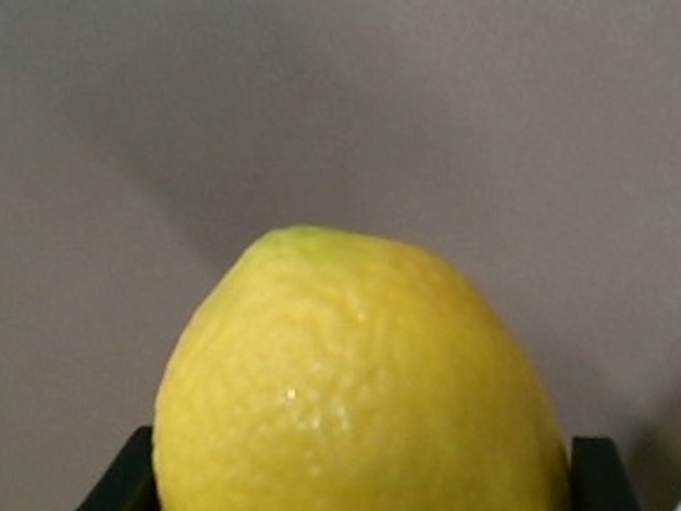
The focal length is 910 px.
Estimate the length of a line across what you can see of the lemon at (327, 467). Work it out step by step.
True span ≈ 6.3 cm
Opposite edges: (155, 467), (565, 467)
Span in pixels = 565 - 155 = 410 px
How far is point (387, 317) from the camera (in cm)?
13.3
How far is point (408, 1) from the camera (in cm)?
27.4
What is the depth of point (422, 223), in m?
0.277
